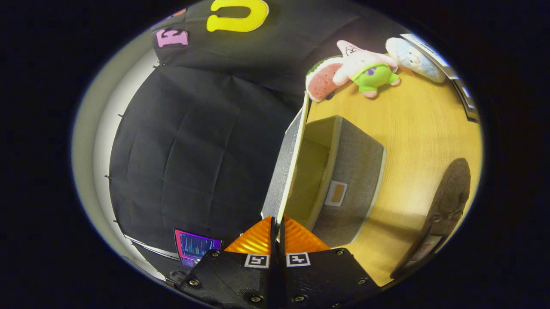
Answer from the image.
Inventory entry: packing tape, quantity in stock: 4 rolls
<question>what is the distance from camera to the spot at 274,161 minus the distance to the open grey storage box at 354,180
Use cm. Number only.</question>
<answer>79.5</answer>
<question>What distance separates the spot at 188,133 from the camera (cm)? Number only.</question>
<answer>75.8</answer>
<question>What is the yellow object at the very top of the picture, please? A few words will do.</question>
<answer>A yellow letter U</answer>
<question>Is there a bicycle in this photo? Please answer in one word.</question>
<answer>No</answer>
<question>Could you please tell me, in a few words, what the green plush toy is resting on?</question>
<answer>The wooden surface</answer>
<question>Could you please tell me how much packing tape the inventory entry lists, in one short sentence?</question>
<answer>The entry lists 4 rolls of packing tape.</answer>
